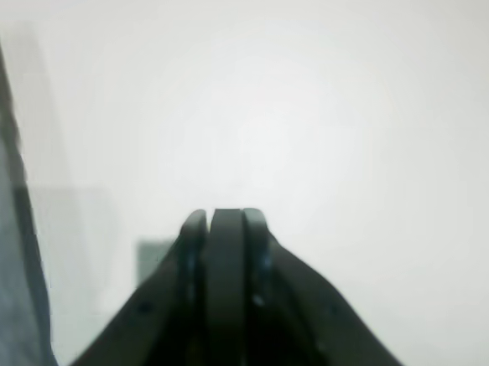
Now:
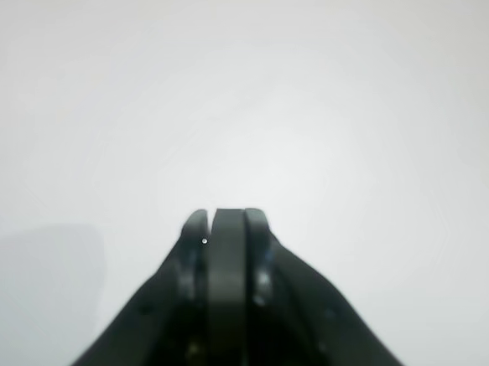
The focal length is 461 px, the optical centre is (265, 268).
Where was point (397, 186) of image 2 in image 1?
[378, 300]
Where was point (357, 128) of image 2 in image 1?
[338, 242]
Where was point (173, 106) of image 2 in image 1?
[144, 224]
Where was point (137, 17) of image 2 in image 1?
[103, 128]
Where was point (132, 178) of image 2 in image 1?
[105, 297]
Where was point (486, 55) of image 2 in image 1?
[479, 160]
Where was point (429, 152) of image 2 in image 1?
[412, 265]
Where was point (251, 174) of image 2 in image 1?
hidden
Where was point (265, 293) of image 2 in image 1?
on the gripper
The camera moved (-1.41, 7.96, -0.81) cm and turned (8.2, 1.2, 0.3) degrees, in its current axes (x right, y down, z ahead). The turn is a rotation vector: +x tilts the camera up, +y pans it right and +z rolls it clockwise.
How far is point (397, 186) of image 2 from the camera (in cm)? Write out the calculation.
In image 1: (378, 300)
Lens distortion: small
With the camera's turn undone = (378, 300) rotated by (-8.2, -1.2, -0.3) degrees = (370, 367)
Disparity in y = 367 − 186 = 181 px
Pixels from centre = 367 − 268 = 99 px
Depth = (focal length × move down − pixels from centre × move ahead) ÷ disparity = (461 × 7.96 − 99 × (-0.81)) ÷ 181 = (3669.56 − (-80.19)) ÷ 181 = 3749.75 ÷ 181 = 20.7 cm
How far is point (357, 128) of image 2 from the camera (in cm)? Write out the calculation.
In image 1: (338, 242)
Lens distortion: small
With the camera's turn undone = (338, 242) rotated by (-8.2, -1.2, -0.3) degrees = (328, 308)
Disparity in y = 308 − 128 = 180 px
Pixels from centre = 308 − 268 = 40 px
Depth = (focal length × move down − pixels from centre × move ahead) ÷ disparity = (461 × 7.96 − 40 × (-0.81)) ÷ 180 = (3669.56 − (-32.4)) ÷ 180 = 3701.96 ÷ 180 = 20.6 cm
